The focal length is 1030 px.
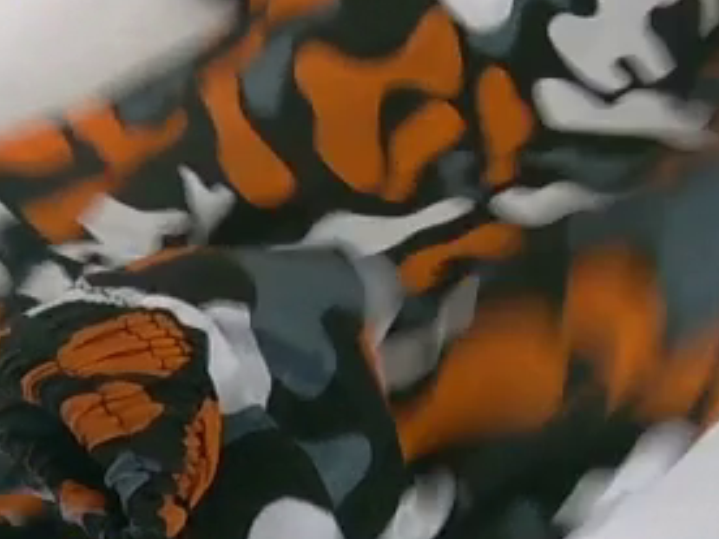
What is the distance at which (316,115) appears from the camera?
13.00 inches

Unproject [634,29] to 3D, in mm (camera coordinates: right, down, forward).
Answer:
(88, -77, 370)

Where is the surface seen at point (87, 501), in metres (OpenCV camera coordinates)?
(-0.038, 0.032, 0.138)

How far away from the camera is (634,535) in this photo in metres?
0.430

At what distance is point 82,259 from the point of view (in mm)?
287

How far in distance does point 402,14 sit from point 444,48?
17 mm

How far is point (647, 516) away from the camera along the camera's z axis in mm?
436

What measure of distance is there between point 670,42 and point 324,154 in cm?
12.7

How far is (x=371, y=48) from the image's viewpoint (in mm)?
344

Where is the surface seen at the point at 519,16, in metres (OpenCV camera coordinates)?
(0.050, -0.081, 0.361)

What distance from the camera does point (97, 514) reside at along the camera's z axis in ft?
0.442

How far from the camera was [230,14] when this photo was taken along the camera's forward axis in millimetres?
405

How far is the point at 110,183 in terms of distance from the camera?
0.994 ft

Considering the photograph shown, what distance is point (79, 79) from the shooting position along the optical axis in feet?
1.211
